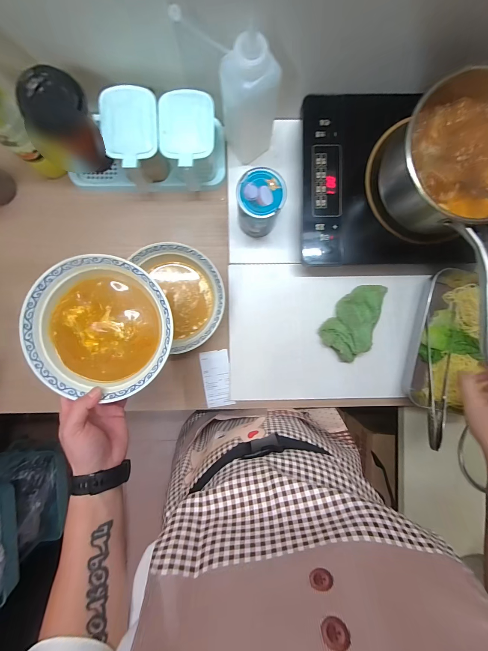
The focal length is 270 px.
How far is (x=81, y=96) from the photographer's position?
37.8 centimetres

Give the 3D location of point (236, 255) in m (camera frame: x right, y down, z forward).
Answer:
(-0.015, -0.133, 0.515)

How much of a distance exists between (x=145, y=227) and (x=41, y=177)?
0.20m

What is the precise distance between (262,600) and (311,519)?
0.08m

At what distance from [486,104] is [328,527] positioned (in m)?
0.58

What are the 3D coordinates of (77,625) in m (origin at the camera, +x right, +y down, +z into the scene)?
(-0.176, 0.316, 0.285)

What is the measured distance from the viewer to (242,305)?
0.53 meters

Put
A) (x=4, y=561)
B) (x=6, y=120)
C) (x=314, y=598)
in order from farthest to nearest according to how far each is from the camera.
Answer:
(x=4, y=561) → (x=6, y=120) → (x=314, y=598)

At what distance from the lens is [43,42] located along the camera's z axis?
388 millimetres

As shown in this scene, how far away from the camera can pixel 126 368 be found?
373 mm

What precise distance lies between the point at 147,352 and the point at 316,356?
1.051ft

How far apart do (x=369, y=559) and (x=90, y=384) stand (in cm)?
35.0

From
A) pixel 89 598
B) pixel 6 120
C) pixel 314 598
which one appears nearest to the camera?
pixel 314 598

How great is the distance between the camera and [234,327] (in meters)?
0.53

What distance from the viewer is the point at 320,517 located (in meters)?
0.26

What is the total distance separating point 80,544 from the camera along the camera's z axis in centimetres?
31.3

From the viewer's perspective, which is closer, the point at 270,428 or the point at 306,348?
the point at 270,428

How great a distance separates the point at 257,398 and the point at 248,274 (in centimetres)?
24.7

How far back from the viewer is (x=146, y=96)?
0.41 meters

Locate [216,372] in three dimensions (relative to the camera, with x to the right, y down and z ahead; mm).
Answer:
(-55, 93, 533)

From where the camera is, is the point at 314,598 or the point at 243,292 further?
the point at 243,292

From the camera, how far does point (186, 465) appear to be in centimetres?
44.8

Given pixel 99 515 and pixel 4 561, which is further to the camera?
pixel 4 561
